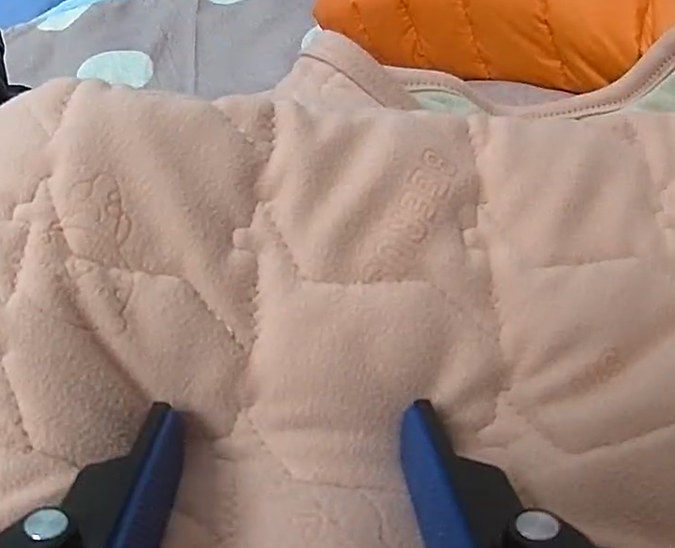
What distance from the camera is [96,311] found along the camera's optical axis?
11.4 cm

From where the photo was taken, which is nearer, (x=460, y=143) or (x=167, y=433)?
(x=167, y=433)

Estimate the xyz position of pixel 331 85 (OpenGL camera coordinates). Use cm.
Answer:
(-0.1, 6.3, -18.7)

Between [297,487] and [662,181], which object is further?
[662,181]

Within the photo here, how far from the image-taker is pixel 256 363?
0.119 metres

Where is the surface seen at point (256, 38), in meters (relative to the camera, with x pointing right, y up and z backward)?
(-0.072, 0.215, -0.494)

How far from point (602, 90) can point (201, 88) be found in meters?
0.330

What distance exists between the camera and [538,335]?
0.122m

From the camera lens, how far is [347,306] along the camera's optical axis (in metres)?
0.123

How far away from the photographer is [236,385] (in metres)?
0.117

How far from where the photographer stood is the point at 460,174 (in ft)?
0.465

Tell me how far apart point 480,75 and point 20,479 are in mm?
299

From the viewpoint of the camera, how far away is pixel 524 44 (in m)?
0.265

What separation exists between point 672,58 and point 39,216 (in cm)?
22.8

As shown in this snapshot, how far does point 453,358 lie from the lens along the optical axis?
120 millimetres

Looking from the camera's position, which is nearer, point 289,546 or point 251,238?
point 289,546
